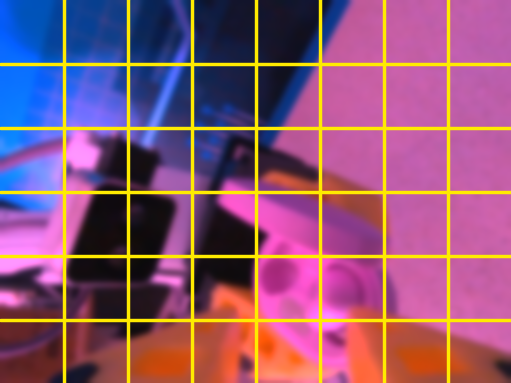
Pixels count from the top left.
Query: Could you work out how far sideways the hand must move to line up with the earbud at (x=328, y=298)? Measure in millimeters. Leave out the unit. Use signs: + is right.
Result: 11
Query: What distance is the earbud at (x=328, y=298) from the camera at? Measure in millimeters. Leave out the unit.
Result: 110
